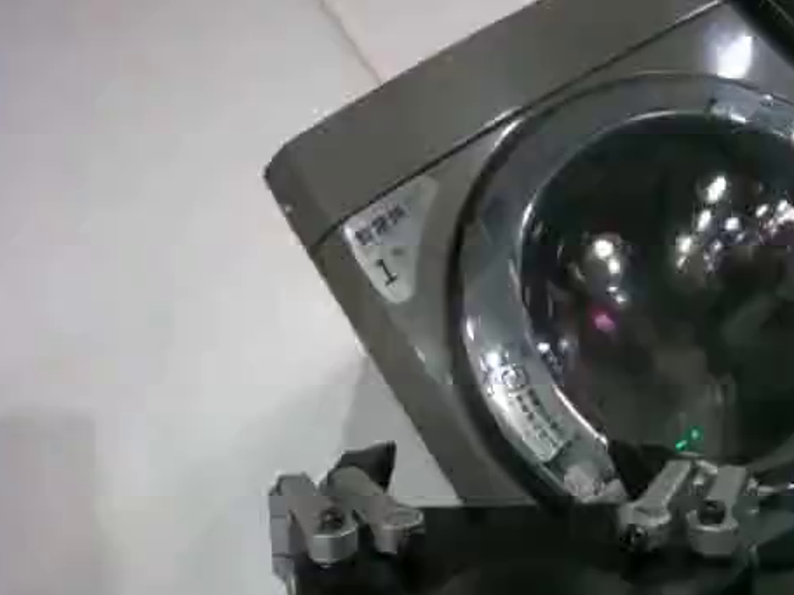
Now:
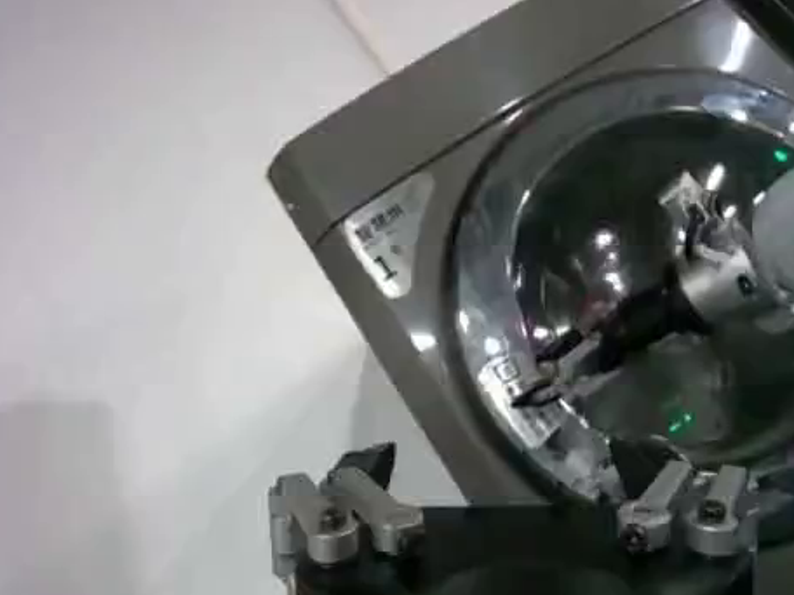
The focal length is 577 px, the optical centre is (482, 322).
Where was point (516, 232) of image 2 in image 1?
[522, 238]
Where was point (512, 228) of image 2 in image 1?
[518, 235]
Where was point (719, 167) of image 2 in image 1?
[726, 176]
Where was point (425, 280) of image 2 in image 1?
[429, 286]
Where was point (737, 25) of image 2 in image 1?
[742, 33]
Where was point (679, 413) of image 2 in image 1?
[687, 429]
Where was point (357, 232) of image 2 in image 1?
[358, 235]
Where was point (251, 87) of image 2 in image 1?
[247, 96]
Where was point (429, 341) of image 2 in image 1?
[432, 350]
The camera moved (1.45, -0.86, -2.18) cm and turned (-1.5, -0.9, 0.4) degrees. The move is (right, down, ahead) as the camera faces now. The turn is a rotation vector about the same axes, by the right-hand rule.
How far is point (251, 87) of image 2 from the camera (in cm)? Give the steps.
Match in image 1: (247, 96)
Lens distortion: small
Without the rotation = (247, 96) rotated by (1.5, 0.9, -0.4) degrees = (253, 82)
Parallax in y = 82 - 87 = -5 px, too small to triangulate
Depth ~ 161.9 cm
